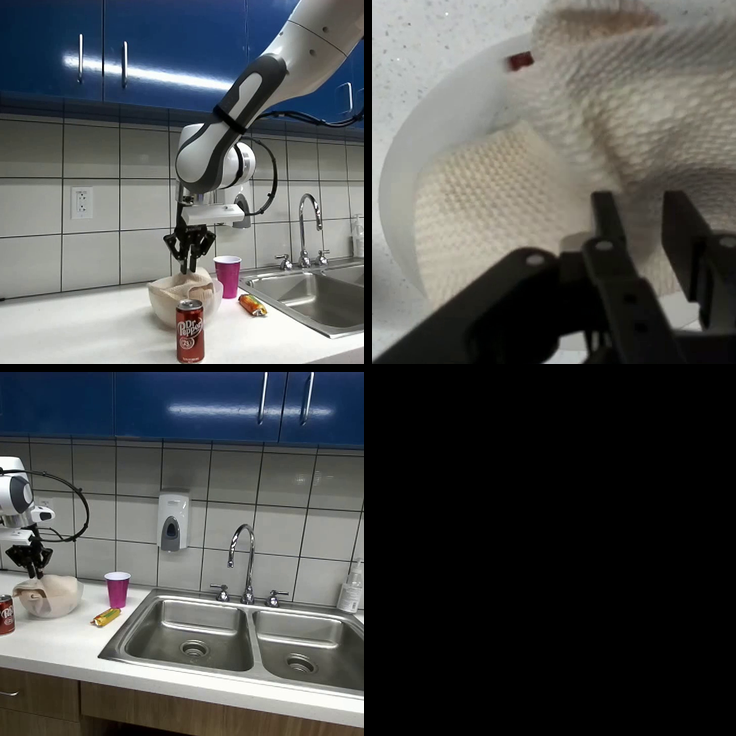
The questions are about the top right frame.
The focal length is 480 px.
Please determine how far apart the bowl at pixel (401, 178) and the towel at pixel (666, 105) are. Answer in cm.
They're about 12.9 centimeters apart.
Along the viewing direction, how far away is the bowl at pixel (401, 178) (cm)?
About 22.4 centimeters from the camera.
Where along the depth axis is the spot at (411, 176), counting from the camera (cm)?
I'd estimate 22.3 centimeters.
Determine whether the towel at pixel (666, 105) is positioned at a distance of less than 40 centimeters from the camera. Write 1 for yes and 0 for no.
1
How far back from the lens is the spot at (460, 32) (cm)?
Maybe 27.3 centimeters.
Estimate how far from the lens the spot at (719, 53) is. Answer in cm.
The spot at (719, 53) sits about 15.3 centimeters away.
